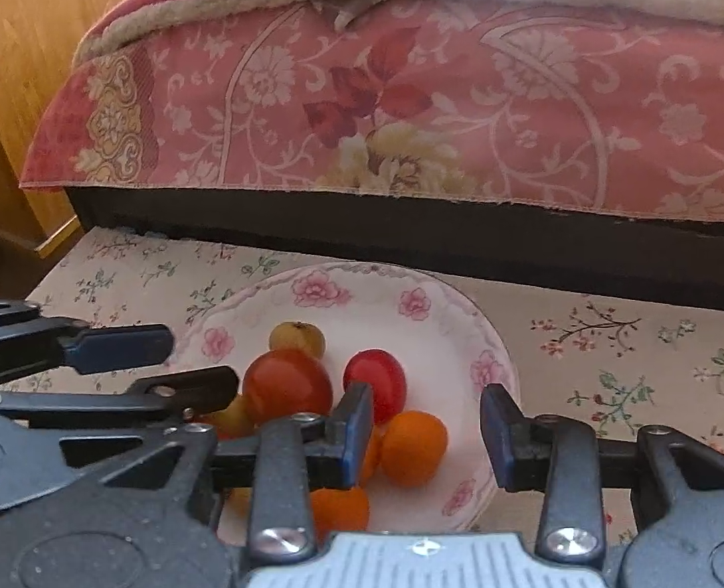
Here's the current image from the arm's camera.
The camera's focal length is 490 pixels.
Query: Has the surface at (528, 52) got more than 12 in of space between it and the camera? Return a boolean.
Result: false
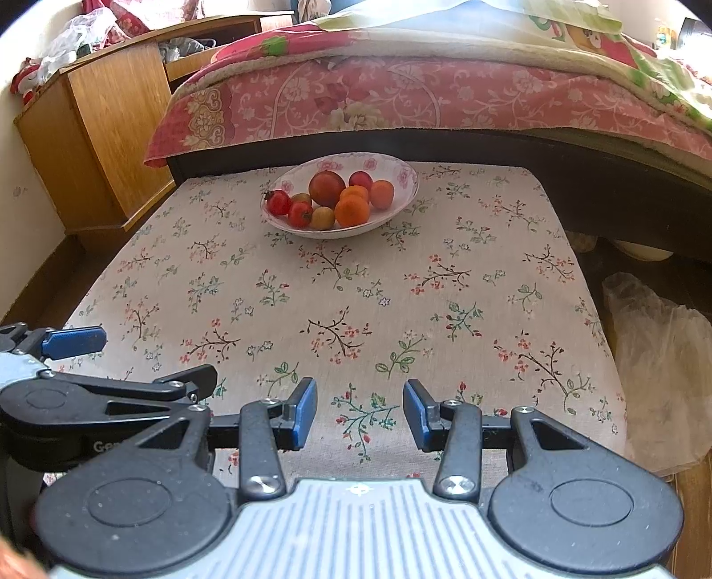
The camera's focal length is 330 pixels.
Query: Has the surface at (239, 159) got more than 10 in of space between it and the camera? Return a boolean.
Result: true
